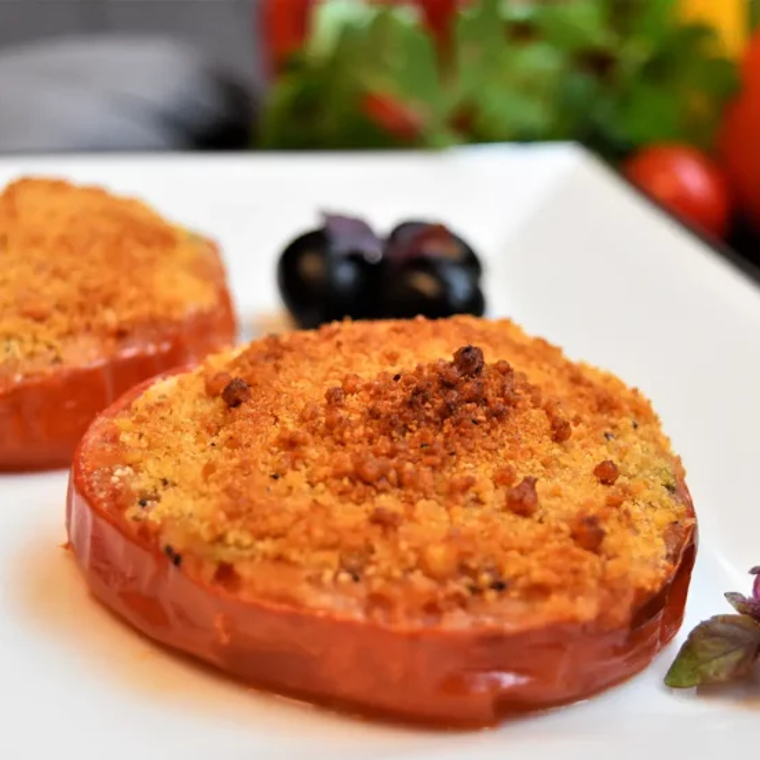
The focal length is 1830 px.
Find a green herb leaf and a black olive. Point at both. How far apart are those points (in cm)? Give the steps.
Green herb leaf: pixel (718, 651), depth ≈ 22.0 cm
Black olive: pixel (427, 291), depth ≈ 30.8 cm
Gap in the image plane ≈ 6.0 cm
Depth gap = 30.8 − 22.0 = 8.8 cm
Straight-line distance = √(gap in the image plane² + depth gap²) = √(6.0² + 8.8²) = 10.7 cm
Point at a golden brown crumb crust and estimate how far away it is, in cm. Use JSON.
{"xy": [404, 478], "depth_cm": 22.7}
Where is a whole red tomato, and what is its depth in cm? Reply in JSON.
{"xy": [683, 185], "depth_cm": 40.2}
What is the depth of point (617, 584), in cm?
21.9
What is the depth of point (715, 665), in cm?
21.9
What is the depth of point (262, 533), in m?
0.220
